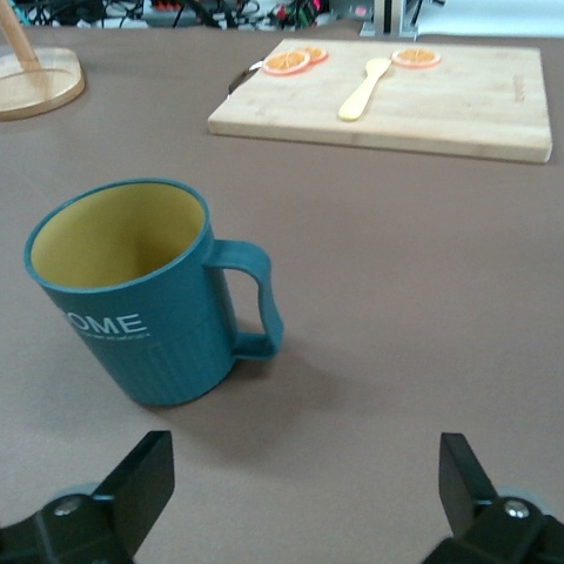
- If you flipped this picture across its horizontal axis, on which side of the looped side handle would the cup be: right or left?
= left
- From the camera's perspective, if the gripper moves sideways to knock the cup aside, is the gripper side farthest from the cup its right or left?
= right
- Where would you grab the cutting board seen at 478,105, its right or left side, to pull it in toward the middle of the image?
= left
